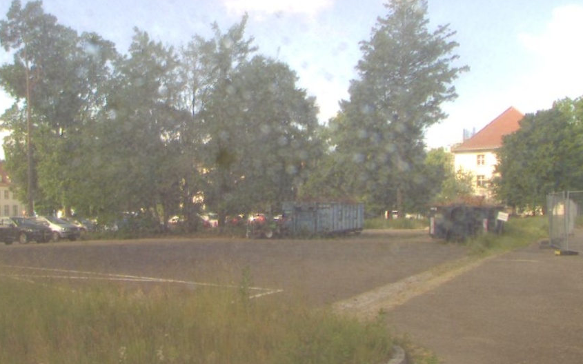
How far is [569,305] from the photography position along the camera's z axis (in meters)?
11.7

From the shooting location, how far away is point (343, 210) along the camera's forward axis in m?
35.8

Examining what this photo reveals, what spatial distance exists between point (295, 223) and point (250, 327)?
2742cm

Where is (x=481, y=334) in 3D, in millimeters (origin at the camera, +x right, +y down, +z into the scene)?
(2336, 1849, 9007)

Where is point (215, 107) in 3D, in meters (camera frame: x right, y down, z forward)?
(-4.10, -3.83, 36.00)

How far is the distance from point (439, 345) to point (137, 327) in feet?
13.0

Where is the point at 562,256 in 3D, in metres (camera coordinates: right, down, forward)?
(8.39, 2.33, 23.26)

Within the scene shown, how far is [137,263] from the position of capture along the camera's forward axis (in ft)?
56.3

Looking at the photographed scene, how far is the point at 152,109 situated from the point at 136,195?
5.70 meters

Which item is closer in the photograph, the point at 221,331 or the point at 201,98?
the point at 221,331

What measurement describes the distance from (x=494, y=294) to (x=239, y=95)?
2156 centimetres

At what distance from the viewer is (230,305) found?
25.3 ft

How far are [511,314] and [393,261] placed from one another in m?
10.0

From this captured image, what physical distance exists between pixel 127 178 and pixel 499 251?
57.0 feet

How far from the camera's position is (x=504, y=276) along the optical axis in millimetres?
16423

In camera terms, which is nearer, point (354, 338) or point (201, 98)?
point (354, 338)

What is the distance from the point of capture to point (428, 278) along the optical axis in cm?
1687

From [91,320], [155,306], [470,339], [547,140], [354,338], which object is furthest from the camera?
[547,140]

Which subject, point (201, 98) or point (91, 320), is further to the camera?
point (201, 98)

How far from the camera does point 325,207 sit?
33.6 m

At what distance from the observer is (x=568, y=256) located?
23.2 metres

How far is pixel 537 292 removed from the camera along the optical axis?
43.9ft

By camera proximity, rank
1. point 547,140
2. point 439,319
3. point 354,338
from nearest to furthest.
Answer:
point 354,338 < point 439,319 < point 547,140
